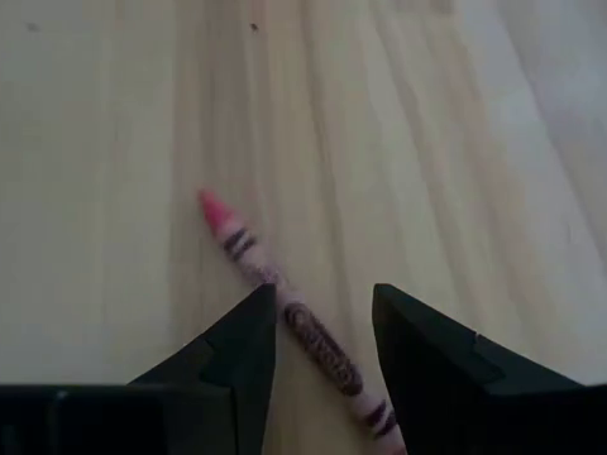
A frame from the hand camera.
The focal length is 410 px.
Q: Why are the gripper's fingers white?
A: The gripper's fingers are actually black, not white.
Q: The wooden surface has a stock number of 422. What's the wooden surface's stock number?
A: It's 422.
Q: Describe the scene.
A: A crayon with a paper wrapper lies diagonally on a pale wooden surface with visible grain. Two dark gripper fingers reach in from the bottom of the view, on either side of the crayon. The lighting is dim and the image is slightly blurry.
Q: How far is it from the spot at (526, 223) over to the slim red-pink paper-wrapped crayon located at (287, 310)? I need it in inches.
A: 3.6 in
Q: Give me the range from the camera to the slim red-pink paper-wrapped crayon located at (287, 310). I need it in inches.
A: 4.7 in
